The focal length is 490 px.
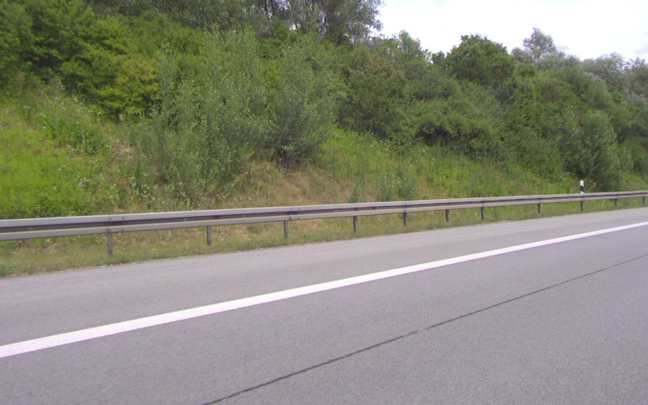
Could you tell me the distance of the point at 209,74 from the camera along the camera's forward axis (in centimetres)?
1587

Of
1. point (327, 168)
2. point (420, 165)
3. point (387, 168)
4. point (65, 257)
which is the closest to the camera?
point (65, 257)

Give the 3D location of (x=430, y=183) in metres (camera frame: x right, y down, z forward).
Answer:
(4.87, -0.86, 22.70)

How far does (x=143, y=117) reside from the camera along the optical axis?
16367mm

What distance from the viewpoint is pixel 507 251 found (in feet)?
30.8

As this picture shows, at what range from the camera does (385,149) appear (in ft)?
77.5

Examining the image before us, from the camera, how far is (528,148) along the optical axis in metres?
30.7

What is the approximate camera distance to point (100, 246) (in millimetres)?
10586

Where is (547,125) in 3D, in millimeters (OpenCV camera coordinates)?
(15194, -5084, 33838)

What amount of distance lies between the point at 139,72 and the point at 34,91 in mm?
3404

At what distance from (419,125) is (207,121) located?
13984 millimetres

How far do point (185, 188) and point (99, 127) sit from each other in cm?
387

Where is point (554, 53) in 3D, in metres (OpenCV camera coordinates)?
(22.04, -13.73, 47.15)

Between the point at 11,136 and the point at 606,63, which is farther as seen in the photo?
the point at 606,63

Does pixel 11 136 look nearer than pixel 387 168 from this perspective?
Yes

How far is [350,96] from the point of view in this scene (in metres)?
23.8

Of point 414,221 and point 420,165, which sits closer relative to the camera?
point 414,221

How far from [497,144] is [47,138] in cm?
2366

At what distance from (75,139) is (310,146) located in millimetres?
8516

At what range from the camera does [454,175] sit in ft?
77.6

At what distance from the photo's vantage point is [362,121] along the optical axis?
2442 centimetres

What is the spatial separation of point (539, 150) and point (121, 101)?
24.4 metres

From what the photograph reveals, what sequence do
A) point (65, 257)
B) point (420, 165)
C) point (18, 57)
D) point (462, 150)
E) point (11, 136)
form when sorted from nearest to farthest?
point (65, 257)
point (11, 136)
point (18, 57)
point (420, 165)
point (462, 150)
